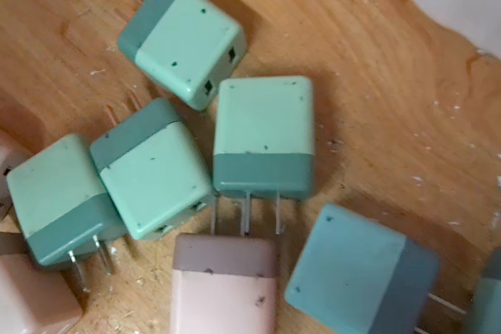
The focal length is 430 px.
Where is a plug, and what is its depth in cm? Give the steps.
Location: (182, 40)
Edge pixels: (155, 81), (212, 3)
Size in pixels = √((212 - 155)² + (81 - 3)²) = 97 px
Physical size ≈ 4.1 cm
Distance from the camera = focal length · physical size / size in pixels = 430 · 4.1 / 97 = 18.2 cm
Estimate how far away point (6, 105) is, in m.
0.234
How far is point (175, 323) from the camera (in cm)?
17.0
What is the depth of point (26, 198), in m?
0.192
